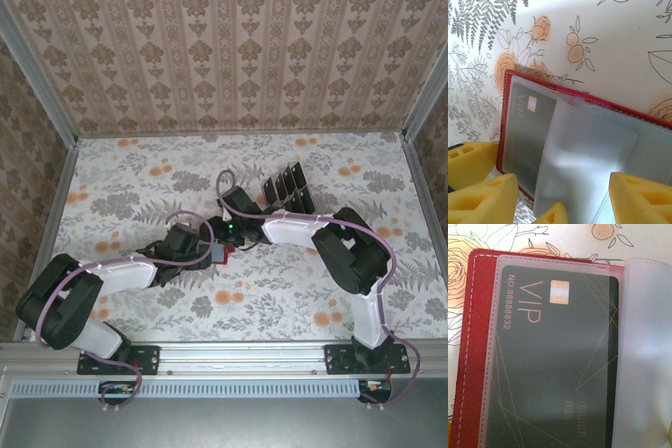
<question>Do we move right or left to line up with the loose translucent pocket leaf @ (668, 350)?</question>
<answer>right</answer>
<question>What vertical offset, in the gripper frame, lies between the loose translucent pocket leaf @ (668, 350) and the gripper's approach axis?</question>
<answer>up: 3 cm</answer>
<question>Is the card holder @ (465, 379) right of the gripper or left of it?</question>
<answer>left</answer>
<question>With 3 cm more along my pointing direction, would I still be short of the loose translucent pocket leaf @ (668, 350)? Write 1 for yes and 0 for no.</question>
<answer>0</answer>
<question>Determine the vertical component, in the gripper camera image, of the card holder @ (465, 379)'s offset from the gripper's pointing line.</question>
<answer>up: 2 cm</answer>
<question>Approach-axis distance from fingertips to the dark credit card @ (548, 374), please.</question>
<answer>around 1 cm</answer>
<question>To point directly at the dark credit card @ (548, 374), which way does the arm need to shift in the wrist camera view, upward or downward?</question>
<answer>up</answer>
